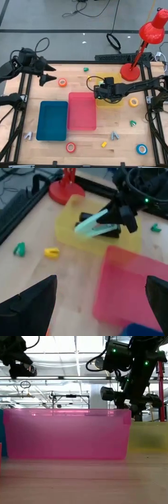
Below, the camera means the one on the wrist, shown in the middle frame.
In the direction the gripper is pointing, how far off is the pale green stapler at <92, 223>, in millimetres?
313 mm

